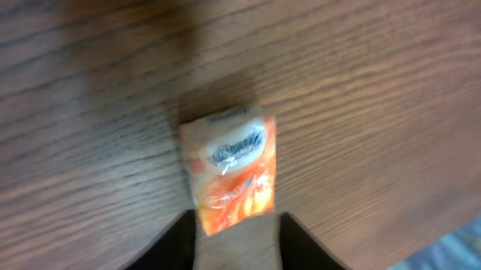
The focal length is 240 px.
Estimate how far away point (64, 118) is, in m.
0.12
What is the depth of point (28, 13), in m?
0.09
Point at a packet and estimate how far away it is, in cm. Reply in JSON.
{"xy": [228, 139], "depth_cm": 12.4}
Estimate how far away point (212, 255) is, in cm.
22.0
